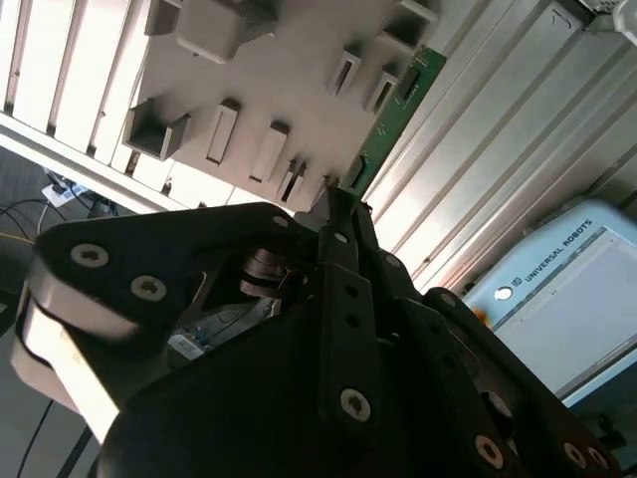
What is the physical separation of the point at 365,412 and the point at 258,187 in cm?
33.9

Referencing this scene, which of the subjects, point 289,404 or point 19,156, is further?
point 19,156

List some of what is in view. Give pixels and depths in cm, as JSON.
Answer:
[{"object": "grey fixture plate", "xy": [270, 70], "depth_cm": 33.2}, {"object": "ram", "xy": [398, 111], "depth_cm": 15.9}]

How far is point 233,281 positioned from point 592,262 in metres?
0.411

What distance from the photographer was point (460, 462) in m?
0.063

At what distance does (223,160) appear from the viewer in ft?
1.236

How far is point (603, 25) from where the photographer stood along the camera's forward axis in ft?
0.968

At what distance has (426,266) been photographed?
0.440 metres

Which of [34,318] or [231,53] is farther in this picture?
[231,53]

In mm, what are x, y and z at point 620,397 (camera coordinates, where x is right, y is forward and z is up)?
(1369, 1759, -730)

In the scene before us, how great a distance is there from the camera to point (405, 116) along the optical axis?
0.516ft

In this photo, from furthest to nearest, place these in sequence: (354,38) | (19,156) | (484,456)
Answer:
(19,156) > (354,38) > (484,456)

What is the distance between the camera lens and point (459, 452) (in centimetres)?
6.5

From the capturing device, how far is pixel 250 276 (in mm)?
113

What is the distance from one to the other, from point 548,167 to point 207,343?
1.520 meters

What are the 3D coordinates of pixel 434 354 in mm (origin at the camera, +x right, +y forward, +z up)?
(26, 86, -26)

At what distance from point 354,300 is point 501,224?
363mm

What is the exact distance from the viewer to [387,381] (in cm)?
8.5
